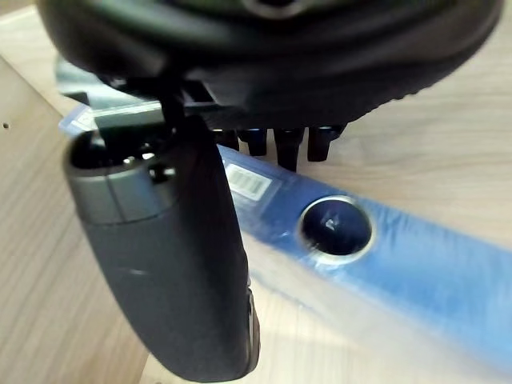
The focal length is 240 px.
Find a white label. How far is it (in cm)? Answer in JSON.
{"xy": [246, 183], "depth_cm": 12.9}
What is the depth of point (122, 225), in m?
0.052
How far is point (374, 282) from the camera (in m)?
0.101
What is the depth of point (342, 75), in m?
0.048
